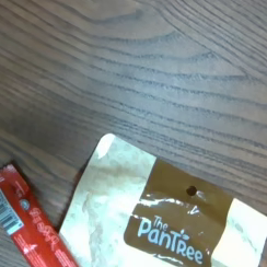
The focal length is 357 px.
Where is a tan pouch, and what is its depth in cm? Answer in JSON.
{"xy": [176, 240], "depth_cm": 25.6}
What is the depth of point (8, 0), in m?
0.243
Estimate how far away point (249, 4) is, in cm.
26.1
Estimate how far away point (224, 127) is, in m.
0.272
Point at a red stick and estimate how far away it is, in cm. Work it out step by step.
Position in the image: (42, 245)
Opposite edges: (29, 263), (60, 241)
Apparent span = √((60 - 29)² + (263 - 241)²) = 38 px
Actual span ≈ 2.8 cm
Depth = focal length × actual span / apparent span = 357 × 2.8 / 38 = 26.3 cm
